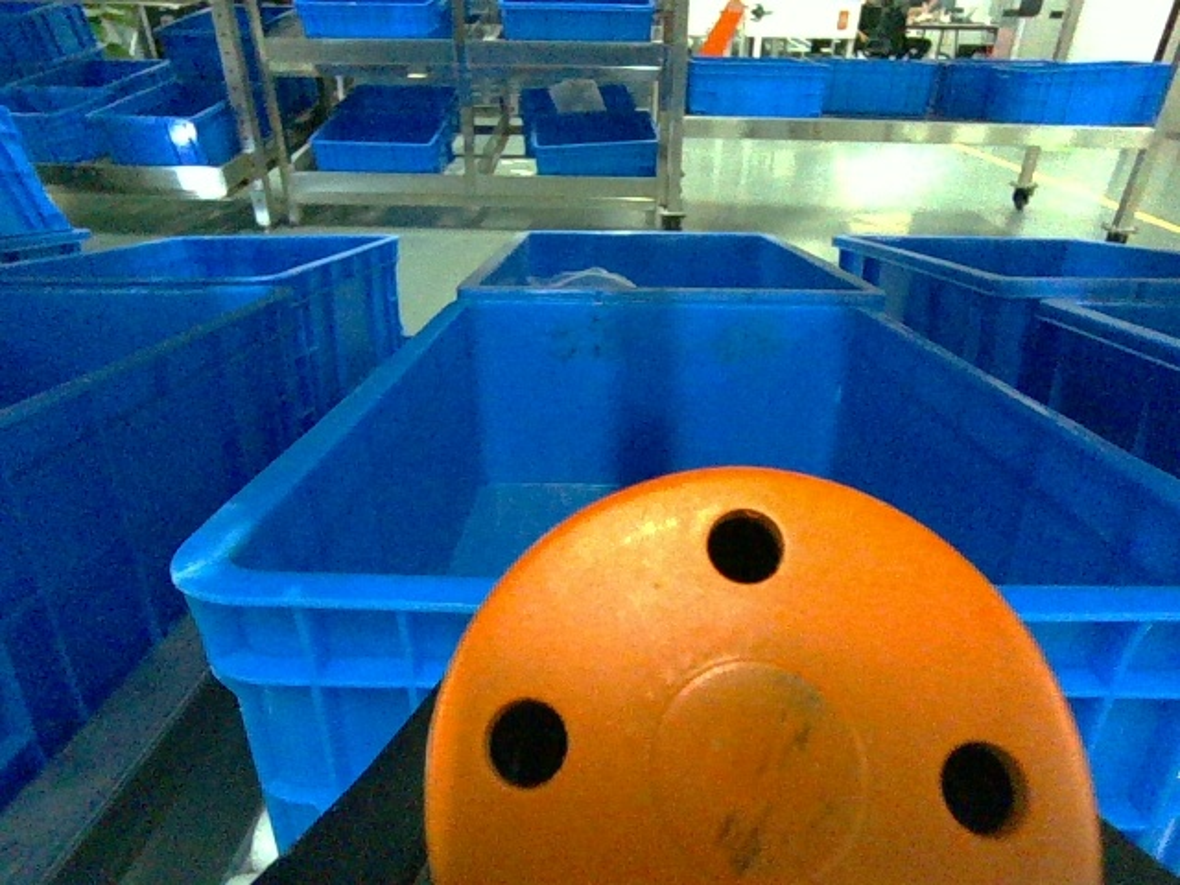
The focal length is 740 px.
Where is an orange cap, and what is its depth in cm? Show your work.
Pixel: (756, 710)
Edge pixels: (447, 676), (1053, 676)
Span in pixels = 1053 - 447 = 606 px
Actual span ≈ 5.6 cm
Distance from the camera = focal length · actual span / span in pixels = 740 · 5.6 / 606 = 6.8 cm
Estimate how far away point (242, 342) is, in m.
0.525
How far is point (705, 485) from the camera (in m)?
0.077
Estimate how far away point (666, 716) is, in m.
0.065
